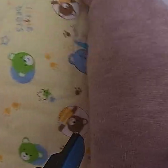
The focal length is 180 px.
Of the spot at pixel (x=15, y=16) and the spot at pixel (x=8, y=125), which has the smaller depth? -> the spot at pixel (x=8, y=125)
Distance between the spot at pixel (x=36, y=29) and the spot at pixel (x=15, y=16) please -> 3.0 cm
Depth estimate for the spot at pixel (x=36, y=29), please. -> 15.8 cm
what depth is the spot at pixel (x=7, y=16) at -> 15.9 cm
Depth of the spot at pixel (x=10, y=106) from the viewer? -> 14.0 cm
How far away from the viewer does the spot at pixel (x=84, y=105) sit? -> 14.8 cm
